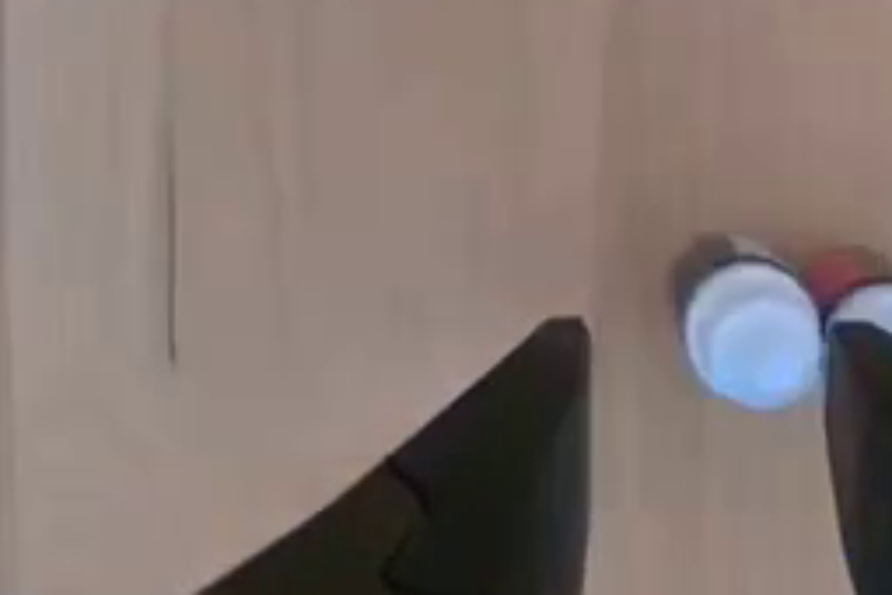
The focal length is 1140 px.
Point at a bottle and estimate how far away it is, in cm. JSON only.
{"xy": [753, 341], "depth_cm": 14.8}
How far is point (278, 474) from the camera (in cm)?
17.1
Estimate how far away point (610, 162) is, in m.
0.169
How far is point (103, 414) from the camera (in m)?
0.170
